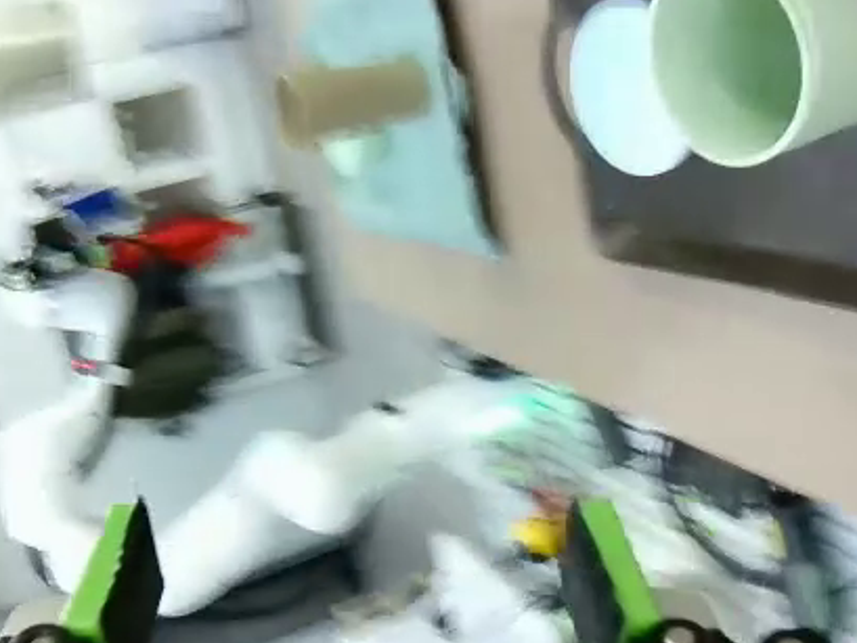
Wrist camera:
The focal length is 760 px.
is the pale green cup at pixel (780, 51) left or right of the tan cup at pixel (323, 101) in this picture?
right

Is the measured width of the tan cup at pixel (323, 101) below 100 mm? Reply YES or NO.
YES

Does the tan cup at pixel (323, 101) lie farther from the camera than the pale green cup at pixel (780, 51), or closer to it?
farther

